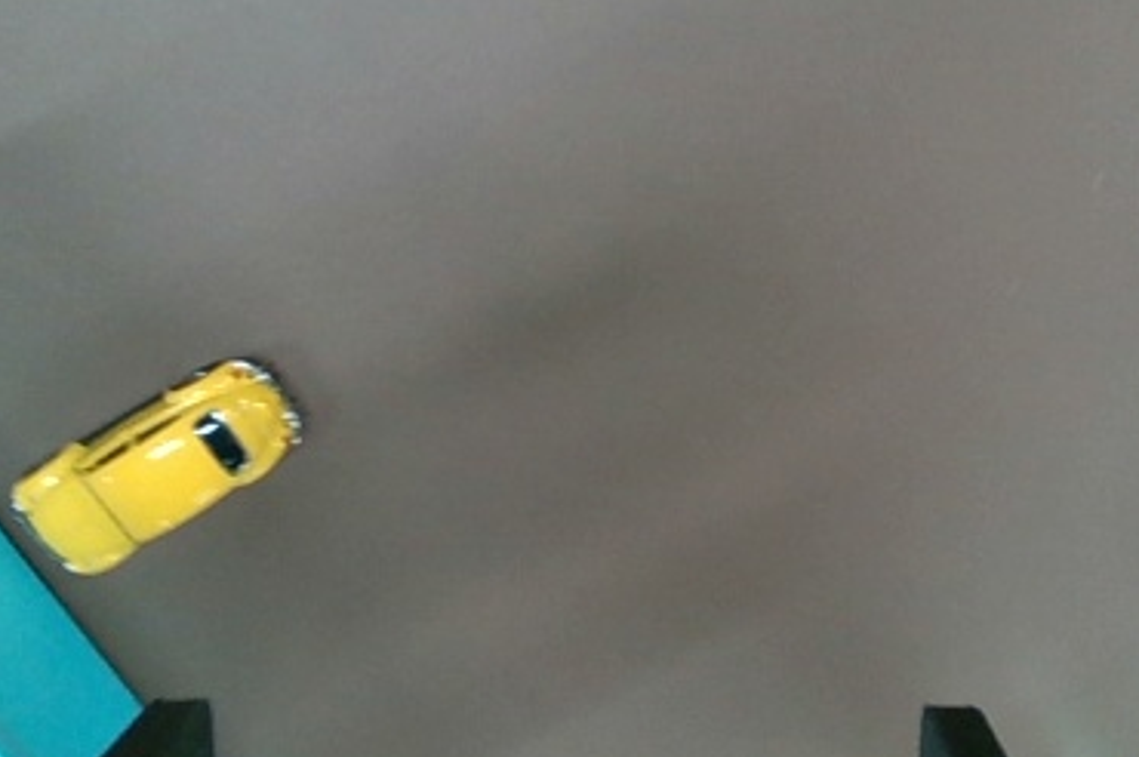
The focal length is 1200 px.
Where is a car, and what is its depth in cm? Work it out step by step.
Pixel: (161, 466)
Opposite edges: (38, 538), (283, 391)
Apparent span = sqrt((283 - 38)**2 + (538 - 391)**2) = 286 px
Actual span ~ 10.7 cm
Depth = focal length * actual span / apparent span = 1200 * 10.7 / 286 = 44.9 cm
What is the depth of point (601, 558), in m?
0.521
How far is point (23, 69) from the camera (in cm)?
42.7
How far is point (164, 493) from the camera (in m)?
0.447
